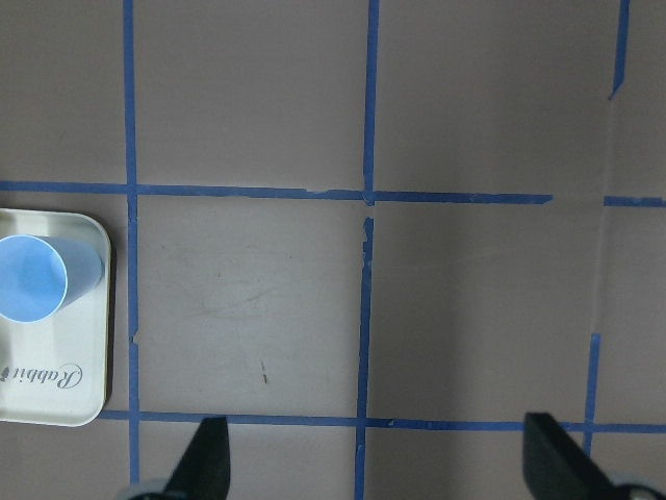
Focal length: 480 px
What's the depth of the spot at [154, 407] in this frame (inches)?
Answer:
20.1 inches
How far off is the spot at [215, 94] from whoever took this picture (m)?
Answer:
0.475 metres
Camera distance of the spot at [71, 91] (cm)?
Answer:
47.6 centimetres
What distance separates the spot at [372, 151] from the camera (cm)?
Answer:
48.1 centimetres
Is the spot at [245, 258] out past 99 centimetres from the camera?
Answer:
no
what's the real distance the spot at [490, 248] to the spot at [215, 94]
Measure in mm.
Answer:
315 millimetres
